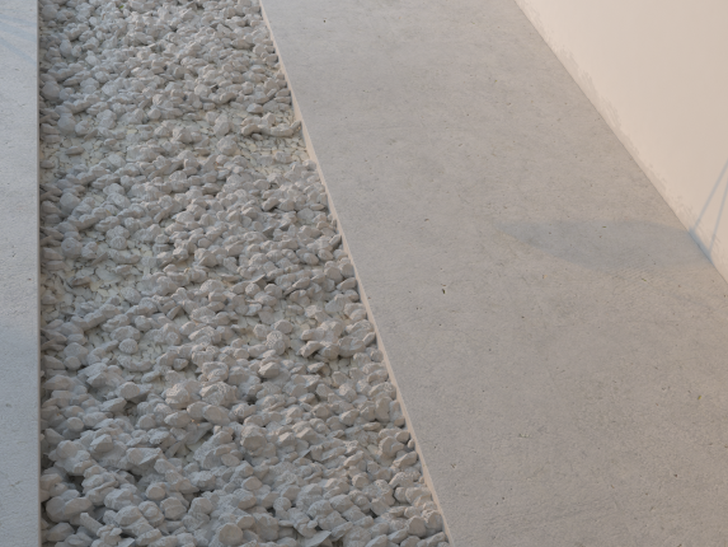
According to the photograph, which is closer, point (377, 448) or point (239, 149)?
point (377, 448)

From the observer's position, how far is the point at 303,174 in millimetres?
3468

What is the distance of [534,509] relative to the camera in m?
2.43

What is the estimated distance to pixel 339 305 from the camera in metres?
2.99

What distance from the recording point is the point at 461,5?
4.62 m

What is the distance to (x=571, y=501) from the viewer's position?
246 cm

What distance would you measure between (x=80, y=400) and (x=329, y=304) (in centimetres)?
74

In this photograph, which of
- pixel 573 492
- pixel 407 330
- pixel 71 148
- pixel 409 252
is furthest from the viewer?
pixel 71 148

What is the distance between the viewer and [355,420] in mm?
2625

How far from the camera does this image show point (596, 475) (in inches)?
100.0

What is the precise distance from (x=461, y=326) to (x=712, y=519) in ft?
2.62

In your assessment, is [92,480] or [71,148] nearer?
[92,480]

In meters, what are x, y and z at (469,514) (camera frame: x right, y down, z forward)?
(0.23, 0.52, 2.39)

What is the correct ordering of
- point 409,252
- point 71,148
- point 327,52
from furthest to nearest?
1. point 327,52
2. point 71,148
3. point 409,252

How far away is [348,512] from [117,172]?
1.44 meters

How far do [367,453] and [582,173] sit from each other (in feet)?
4.83

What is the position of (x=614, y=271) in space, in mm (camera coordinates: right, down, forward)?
(718, -5, 3214)

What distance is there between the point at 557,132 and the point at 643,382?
4.15 feet

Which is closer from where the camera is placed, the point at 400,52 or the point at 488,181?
the point at 488,181

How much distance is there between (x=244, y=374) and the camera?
2687mm

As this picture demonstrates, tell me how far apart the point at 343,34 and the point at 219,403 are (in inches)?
81.2

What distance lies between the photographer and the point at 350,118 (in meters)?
3.74

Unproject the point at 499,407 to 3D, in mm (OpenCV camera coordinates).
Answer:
(327, 323, 2684)
